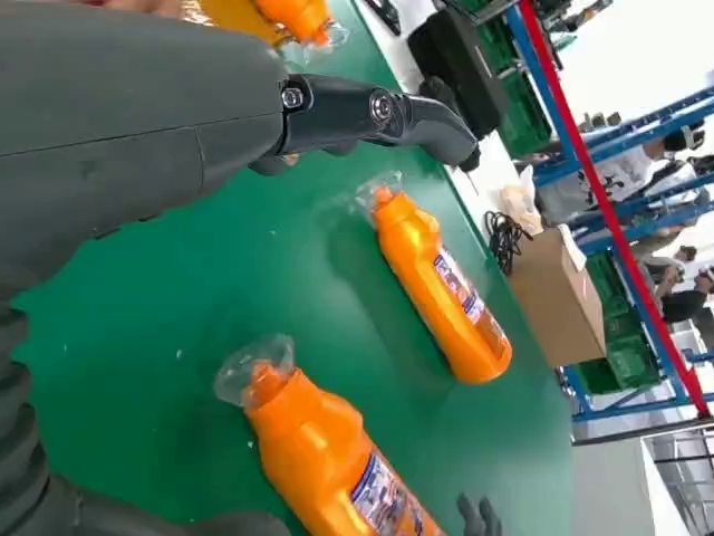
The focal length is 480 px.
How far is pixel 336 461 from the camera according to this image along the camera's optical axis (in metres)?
0.316

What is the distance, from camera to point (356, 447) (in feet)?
1.079

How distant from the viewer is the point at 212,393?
0.323 meters

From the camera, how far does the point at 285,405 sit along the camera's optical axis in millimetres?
309

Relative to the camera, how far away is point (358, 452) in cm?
33.0

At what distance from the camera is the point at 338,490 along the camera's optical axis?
31.4cm

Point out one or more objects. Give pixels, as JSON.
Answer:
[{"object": "red bar", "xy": [598, 190]}]

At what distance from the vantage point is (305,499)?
31.2cm

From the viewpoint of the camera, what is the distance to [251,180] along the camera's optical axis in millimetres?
437

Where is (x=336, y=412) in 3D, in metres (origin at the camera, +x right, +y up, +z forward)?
(-0.014, -0.100, 0.330)

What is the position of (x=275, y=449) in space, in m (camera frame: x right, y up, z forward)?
(-0.054, -0.119, 0.312)
